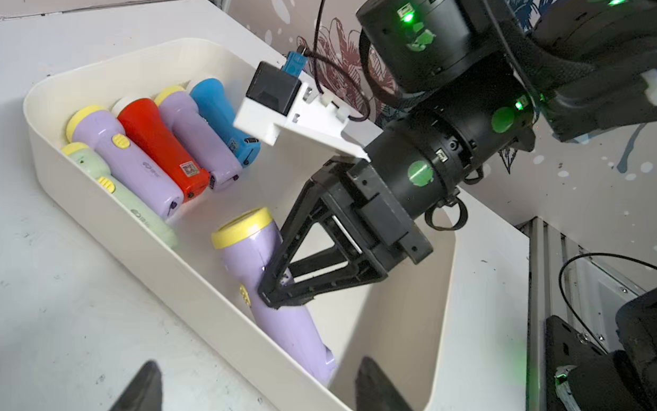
The spot at (94,271) is at a depth of 25.7 centimetres.
The 3D distance between the spot at (649,323) and the spot at (627,111) comes to 25.0 centimetres.
From the camera's viewpoint, the farther of the spot at (639,169) and the spot at (522,343) is the spot at (639,169).
The camera's distance to the spot at (365,409) comes out to 9.4 centimetres.
Relative to the spot at (627,111), the spot at (649,323) is further back by 17.2 centimetres.
The z-distance from the camera to the spot at (308,99) is 22.9 centimetres.
